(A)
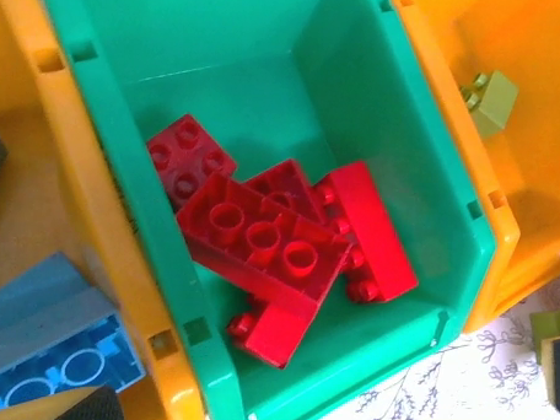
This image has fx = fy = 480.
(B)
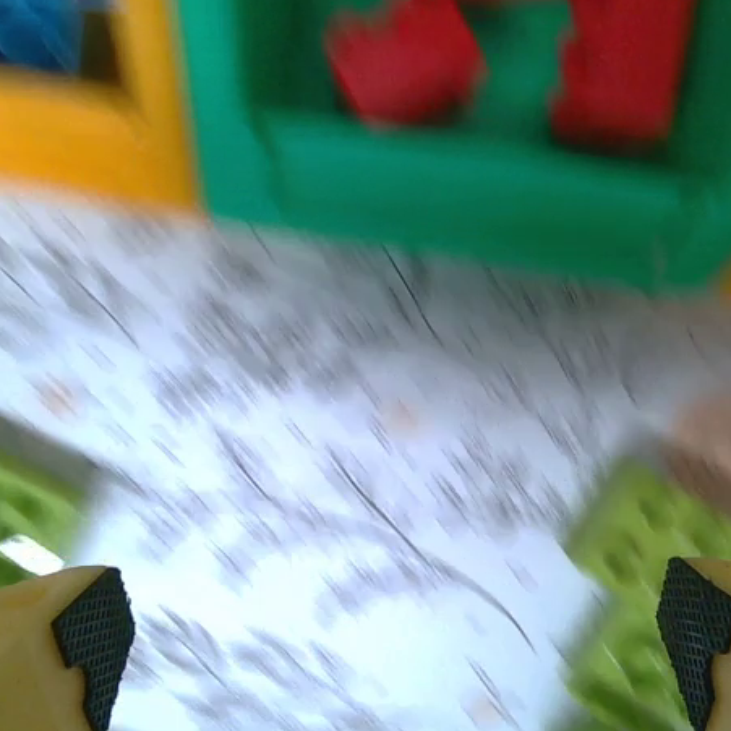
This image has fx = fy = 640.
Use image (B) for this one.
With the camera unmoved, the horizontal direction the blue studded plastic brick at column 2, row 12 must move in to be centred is right.
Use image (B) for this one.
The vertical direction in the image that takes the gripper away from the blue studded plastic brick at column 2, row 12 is down.
